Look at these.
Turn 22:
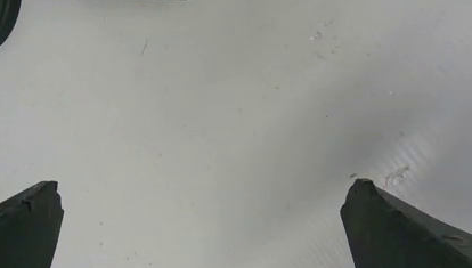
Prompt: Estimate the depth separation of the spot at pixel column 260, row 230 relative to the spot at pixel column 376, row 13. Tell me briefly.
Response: Close to 4.7 cm.

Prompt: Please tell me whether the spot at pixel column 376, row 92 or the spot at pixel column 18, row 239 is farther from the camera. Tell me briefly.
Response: The spot at pixel column 376, row 92, it's more distant.

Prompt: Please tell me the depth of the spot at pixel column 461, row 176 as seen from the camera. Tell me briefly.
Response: Approximately 26.2 cm.

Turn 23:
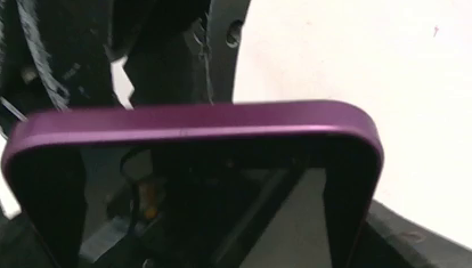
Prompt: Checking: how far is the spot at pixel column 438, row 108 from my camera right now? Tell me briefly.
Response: The spot at pixel column 438, row 108 sits about 43.7 cm away.

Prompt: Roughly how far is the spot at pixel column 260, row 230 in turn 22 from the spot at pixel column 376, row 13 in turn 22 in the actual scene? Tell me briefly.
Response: About 15.1 cm.

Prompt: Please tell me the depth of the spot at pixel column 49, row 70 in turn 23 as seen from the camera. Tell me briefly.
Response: 12.1 cm from the camera.

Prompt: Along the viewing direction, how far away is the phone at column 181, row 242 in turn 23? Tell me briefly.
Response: Approximately 11.0 cm.

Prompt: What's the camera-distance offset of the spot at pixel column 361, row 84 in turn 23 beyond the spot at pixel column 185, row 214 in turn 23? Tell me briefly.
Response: It's 33.6 cm deeper.

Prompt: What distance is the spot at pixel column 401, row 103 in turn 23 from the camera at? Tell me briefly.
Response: It's roughly 43.5 cm from the lens.

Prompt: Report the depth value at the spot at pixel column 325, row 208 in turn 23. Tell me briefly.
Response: Looks like 10.5 cm.

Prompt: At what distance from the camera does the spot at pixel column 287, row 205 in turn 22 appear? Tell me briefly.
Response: Somewhere near 31.1 cm.

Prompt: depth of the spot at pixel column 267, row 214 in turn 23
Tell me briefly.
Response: Maybe 10.6 cm.

